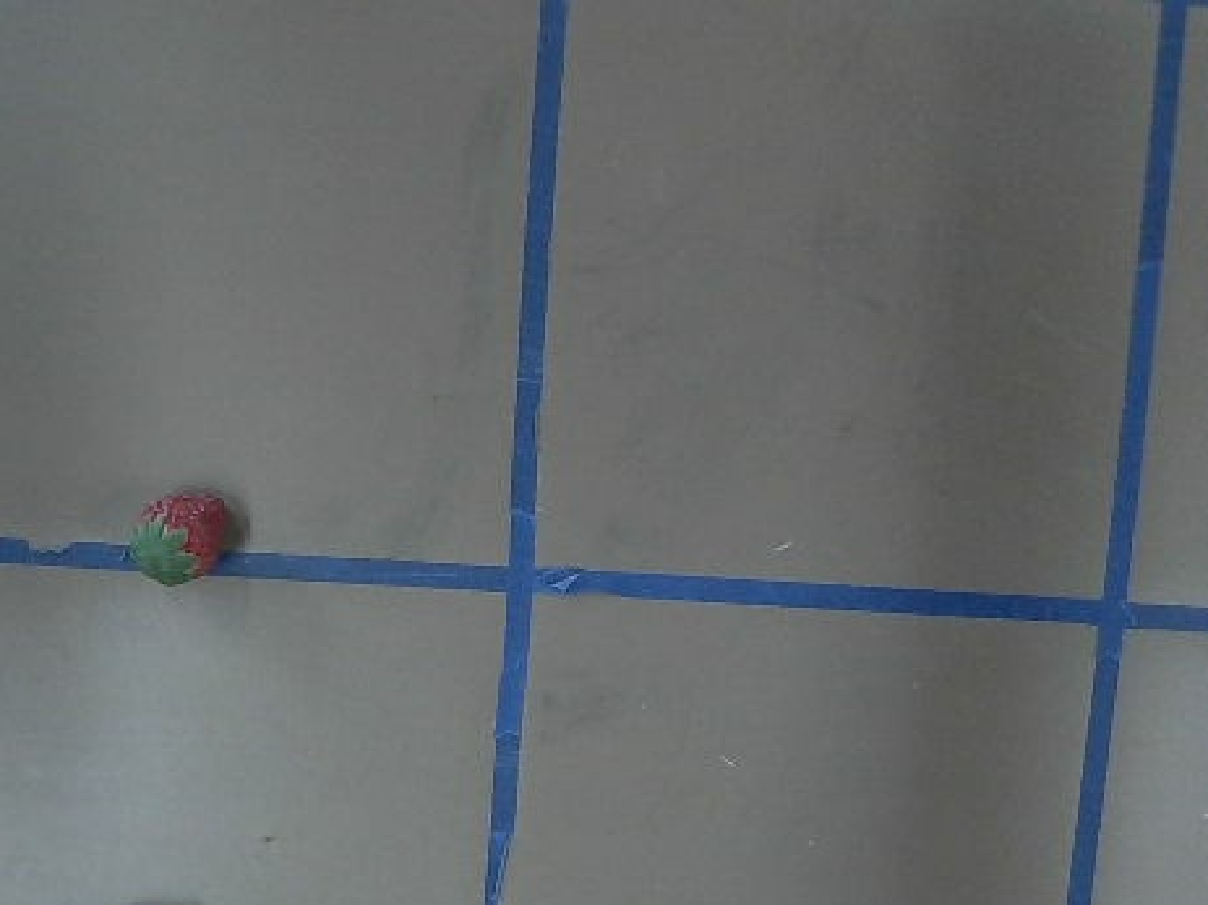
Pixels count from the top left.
How wide does the small red strawberry located at x=178, y=528 measure? Answer in a sentence.
I'd estimate 0.030 metres.
how far away is the small red strawberry located at x=178, y=528 from the camera in this shot
Answer in a sentence.
I'd estimate 0.437 metres.
